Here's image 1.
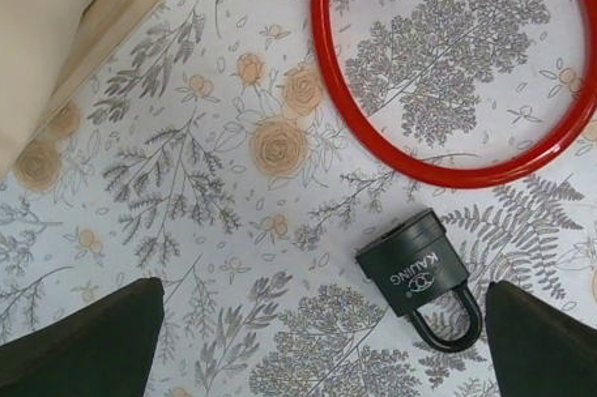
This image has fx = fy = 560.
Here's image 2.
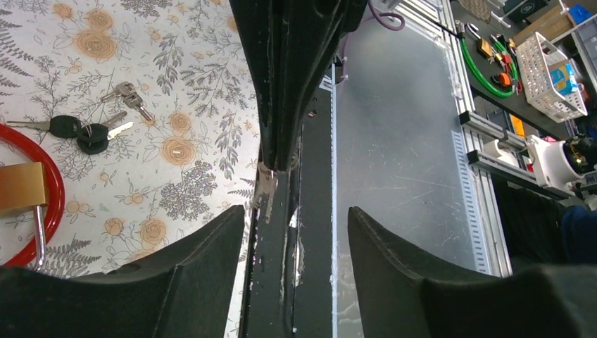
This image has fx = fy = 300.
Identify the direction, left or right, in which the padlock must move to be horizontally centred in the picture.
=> Right.
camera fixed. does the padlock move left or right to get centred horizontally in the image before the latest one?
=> Left.
